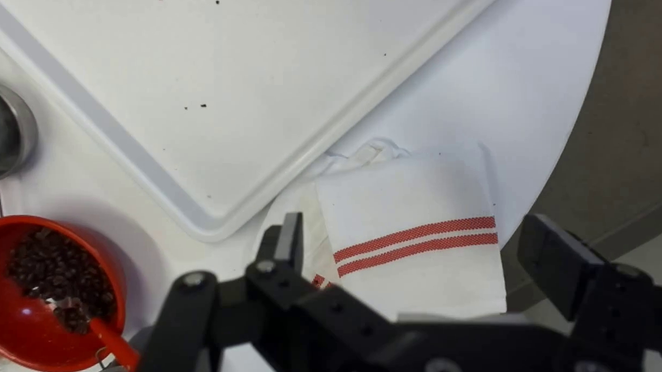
| the spot at <252, 139> to the red-handled spoon at pixel <115, 345> dist | 0.214 m |
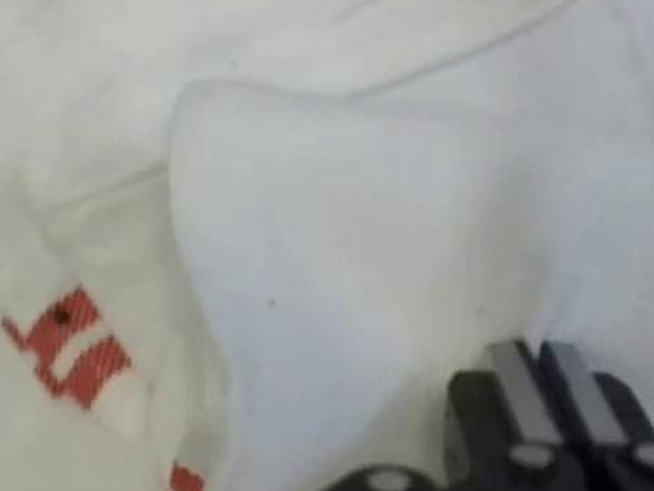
| the spot at <325, 59> to the spot at <490, 233> dist | 0.070 m |
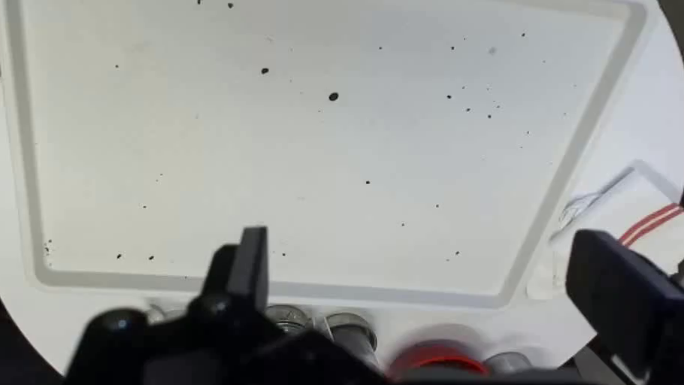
| the cloth at pixel <643, 207> to the spot at <494, 270> dist | 0.203 m |
